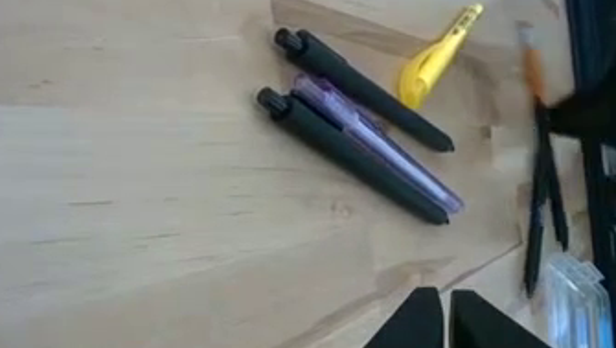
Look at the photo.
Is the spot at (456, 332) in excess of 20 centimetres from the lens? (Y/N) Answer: N
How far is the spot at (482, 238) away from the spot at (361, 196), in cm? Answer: 13.5 centimetres
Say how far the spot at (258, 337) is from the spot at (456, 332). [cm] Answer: 11.2 centimetres
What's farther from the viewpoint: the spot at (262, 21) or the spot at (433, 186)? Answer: the spot at (433, 186)
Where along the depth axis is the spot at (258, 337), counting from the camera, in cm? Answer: 18.8 centimetres
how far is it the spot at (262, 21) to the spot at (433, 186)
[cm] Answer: 12.3 centimetres
